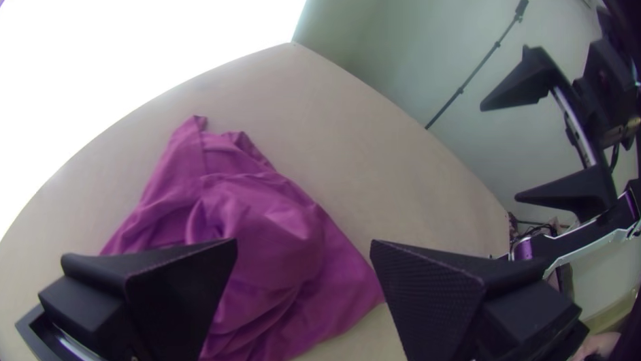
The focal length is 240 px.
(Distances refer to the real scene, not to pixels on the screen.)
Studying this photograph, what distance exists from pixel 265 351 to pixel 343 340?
88mm

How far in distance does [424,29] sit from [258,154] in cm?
156.7

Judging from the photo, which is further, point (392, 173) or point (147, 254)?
point (392, 173)

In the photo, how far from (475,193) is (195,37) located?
79.2cm

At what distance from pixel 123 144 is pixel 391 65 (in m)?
1.724

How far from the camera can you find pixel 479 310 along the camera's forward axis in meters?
0.039

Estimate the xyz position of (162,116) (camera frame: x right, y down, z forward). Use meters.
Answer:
(-0.224, -0.094, 0.274)

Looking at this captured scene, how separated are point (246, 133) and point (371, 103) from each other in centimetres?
28.5

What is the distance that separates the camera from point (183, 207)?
0.653 ft

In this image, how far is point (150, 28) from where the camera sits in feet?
1.089

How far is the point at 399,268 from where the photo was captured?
0.267 ft

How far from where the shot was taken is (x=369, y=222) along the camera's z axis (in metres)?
0.305

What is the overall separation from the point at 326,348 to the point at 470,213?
0.386 meters

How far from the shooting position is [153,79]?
0.439m

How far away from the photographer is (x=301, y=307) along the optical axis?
196 mm

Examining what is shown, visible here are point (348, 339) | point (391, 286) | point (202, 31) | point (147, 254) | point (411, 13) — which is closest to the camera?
point (147, 254)

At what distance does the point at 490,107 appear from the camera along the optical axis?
0.150 meters

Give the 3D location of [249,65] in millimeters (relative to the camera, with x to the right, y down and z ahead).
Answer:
(-135, -227, 404)

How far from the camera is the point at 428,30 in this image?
121.8 centimetres

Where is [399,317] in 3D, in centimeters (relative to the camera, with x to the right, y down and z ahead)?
(3.2, 5.3, 7.7)

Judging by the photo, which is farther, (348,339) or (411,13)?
(411,13)

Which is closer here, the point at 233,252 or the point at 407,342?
the point at 407,342

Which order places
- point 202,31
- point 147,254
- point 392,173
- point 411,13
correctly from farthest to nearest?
point 411,13, point 202,31, point 392,173, point 147,254
